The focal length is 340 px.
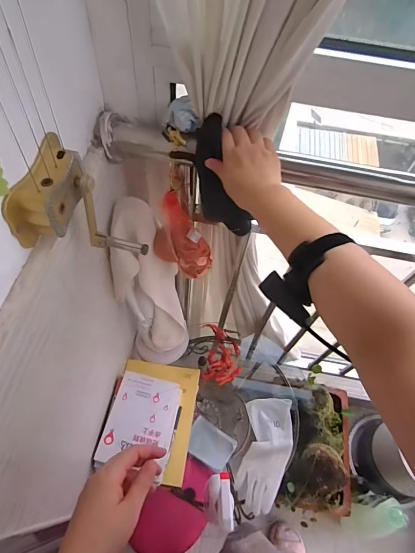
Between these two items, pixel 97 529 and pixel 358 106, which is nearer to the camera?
pixel 97 529

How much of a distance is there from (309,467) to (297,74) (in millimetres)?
1100

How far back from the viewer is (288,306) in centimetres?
39.5

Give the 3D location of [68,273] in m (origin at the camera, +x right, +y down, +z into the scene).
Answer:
(-0.195, -0.005, 0.479)

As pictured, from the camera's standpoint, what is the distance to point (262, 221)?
0.431m

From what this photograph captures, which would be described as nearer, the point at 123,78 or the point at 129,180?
the point at 123,78

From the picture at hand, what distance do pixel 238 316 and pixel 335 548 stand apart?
35.92 inches

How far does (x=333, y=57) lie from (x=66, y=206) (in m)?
0.399

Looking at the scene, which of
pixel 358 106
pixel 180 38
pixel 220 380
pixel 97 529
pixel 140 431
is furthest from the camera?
pixel 220 380

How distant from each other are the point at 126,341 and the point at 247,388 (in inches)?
25.86

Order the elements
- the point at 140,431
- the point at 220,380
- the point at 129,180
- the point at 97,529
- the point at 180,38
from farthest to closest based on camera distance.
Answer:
1. the point at 220,380
2. the point at 140,431
3. the point at 129,180
4. the point at 180,38
5. the point at 97,529

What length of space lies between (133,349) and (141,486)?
65.8 cm

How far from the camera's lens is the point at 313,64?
45.7 centimetres

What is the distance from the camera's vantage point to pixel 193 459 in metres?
1.113

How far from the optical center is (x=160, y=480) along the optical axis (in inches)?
32.25

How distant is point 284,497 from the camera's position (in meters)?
1.085

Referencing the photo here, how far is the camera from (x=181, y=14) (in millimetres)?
407

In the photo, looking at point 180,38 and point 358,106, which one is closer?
point 180,38

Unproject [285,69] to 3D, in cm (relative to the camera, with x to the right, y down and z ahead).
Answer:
(10.4, -27.5, 45.5)

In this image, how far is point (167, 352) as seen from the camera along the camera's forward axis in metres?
0.989

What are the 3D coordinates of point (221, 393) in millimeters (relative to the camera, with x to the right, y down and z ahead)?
(48, 412, 1204)

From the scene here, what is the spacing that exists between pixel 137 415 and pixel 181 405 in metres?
0.133

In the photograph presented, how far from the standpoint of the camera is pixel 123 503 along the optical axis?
1.186 feet
